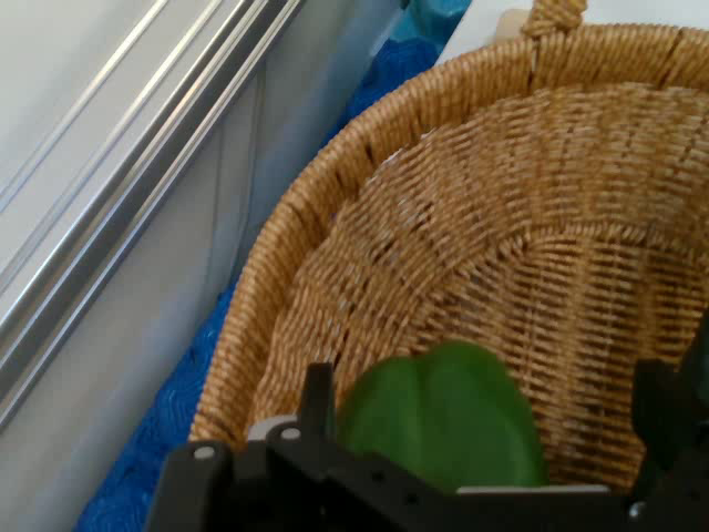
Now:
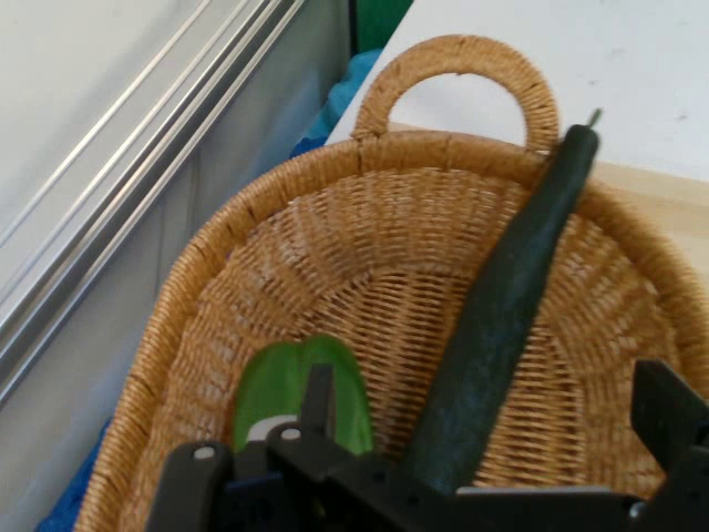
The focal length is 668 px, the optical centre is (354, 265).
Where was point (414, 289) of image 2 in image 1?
[593, 265]
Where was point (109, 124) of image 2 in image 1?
[156, 22]
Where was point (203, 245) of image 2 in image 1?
[302, 205]
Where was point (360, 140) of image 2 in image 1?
[538, 38]
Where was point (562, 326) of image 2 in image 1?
out of view
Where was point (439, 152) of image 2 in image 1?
[658, 59]
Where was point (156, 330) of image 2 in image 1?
[237, 340]
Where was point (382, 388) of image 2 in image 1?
[551, 413]
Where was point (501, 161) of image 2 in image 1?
out of view
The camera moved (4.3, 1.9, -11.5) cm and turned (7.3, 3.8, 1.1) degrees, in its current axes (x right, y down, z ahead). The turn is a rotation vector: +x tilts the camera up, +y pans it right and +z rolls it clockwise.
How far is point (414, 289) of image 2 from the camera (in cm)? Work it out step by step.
Same point in image 1: (593, 265)
Lens distortion: small
Corrected for the turn = (593, 265) rotated by (-7.3, -3.8, -1.1) degrees = (546, 346)
Parallax in x = 546 - 414 = 132 px
Pixels from centre = 546 - 354 = 192 px
Depth = (focal length * move right - pixels from centre * move ahead) / parallax = (668 * 4.3 - 192 * (-11.5)) / 132 = (2872.4 - (-2208)) / 132 = 5080.4 / 132 = 38.5 cm
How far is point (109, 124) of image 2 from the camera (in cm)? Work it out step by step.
Same point in image 1: (156, 22)
Lens distortion: small
Corrected for the turn = (156, 22) rotated by (-7.3, -3.8, -1.1) degrees = (111, 115)
Parallax in y = 115 - 124 = -9 px, too small to triangulate
Estimated depth ≈ 52.3 cm
